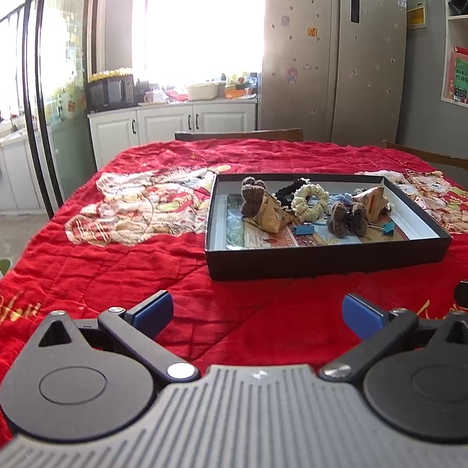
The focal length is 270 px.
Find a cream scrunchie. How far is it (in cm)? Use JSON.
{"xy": [308, 213], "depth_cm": 36.6}
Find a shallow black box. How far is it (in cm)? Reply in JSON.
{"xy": [290, 262], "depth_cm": 28.0}
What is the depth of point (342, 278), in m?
0.29
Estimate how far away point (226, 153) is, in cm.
65.8
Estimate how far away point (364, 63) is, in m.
1.30
